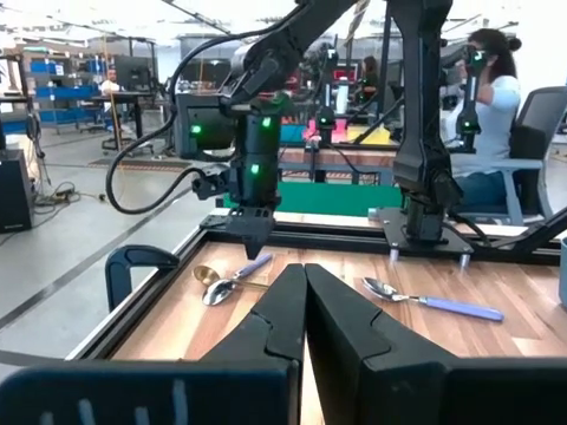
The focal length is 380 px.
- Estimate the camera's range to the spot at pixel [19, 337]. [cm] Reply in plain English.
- From the lens, the spot at pixel [19, 337] is about 171.7 cm away.
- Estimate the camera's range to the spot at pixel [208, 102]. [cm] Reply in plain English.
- From the lens, the spot at pixel [208, 102] is about 43.9 cm away.
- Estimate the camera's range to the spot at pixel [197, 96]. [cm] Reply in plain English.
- From the lens, the spot at pixel [197, 96] is about 43.7 cm away.
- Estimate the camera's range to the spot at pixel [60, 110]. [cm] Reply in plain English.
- From the lens, the spot at pixel [60, 110] is about 510.9 cm away.
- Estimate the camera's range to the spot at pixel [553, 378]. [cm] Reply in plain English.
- From the lens, the spot at pixel [553, 378] is about 3.6 cm away.
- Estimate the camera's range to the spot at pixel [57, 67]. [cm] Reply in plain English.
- From the lens, the spot at pixel [57, 67] is about 473.6 cm away.
